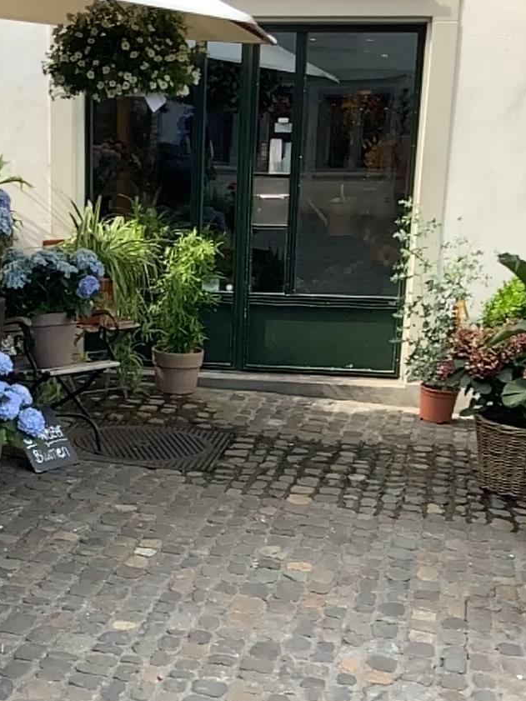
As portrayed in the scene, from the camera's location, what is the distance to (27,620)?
159 inches

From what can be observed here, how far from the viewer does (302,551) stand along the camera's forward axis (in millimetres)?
4905

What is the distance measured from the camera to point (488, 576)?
4.82 meters

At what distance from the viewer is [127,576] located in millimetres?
4503

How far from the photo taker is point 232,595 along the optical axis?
4421mm
